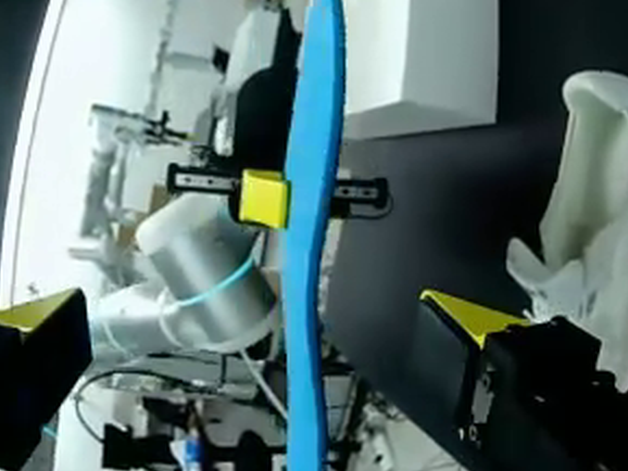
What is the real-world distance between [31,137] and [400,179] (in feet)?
15.179

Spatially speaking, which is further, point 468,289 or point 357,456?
point 357,456

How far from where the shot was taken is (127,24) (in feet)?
13.732

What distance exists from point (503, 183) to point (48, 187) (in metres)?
4.815

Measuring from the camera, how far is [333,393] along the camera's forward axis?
2.039 m

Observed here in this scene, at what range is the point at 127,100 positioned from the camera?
4.343 m

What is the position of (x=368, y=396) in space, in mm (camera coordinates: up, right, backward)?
(-772, 269, -2099)

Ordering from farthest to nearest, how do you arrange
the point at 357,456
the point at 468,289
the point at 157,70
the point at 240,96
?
the point at 157,70 → the point at 357,456 → the point at 468,289 → the point at 240,96

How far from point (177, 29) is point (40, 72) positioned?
5.111ft

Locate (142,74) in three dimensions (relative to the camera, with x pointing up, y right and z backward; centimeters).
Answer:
(164.3, -178.7, -434.2)

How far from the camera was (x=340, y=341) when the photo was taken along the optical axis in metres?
0.840

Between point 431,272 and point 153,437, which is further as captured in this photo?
point 153,437

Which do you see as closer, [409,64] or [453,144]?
[409,64]

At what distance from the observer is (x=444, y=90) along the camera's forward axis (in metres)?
0.476

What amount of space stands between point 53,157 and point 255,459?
370.2cm

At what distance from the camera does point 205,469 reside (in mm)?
1834

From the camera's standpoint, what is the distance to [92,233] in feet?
4.804

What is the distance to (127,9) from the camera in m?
4.152

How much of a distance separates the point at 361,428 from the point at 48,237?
3.860 metres

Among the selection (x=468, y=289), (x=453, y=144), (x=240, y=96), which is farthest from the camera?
(x=453, y=144)

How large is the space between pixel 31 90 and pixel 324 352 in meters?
3.894

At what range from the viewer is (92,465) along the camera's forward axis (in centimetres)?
463.2

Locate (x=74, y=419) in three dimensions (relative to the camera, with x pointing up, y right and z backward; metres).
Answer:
(-2.261, -2.579, -4.477)
